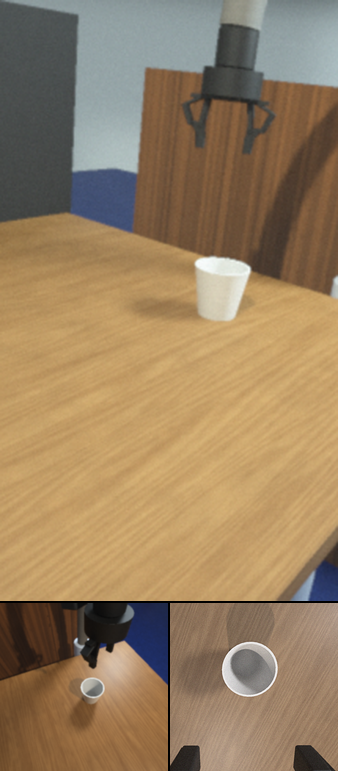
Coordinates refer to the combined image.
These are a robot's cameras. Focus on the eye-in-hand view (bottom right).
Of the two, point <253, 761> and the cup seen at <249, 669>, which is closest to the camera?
Going with the cup seen at <249, 669>.

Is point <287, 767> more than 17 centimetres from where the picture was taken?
yes

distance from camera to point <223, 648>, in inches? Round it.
13 inches, roughly.

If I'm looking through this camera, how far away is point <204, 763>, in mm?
Depth: 398 millimetres.

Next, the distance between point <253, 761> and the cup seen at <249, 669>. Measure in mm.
They're about 217 millimetres apart.

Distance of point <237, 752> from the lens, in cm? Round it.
I'd say 40 centimetres.

